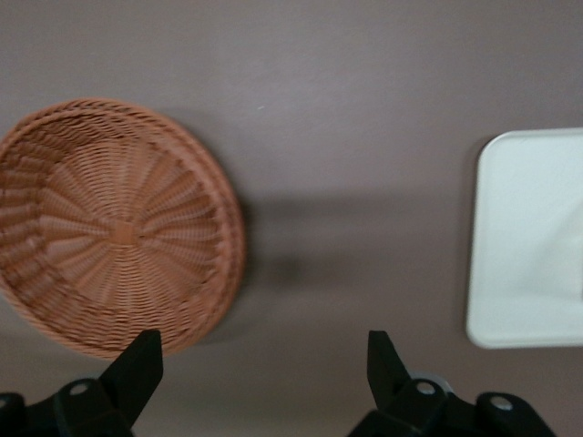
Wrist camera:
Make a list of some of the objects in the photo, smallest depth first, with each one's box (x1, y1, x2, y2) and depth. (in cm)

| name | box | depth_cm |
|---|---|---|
| brown wicker basket | [0, 98, 244, 358] | 42.1 |
| white plastic tray | [467, 128, 583, 348] | 43.5 |

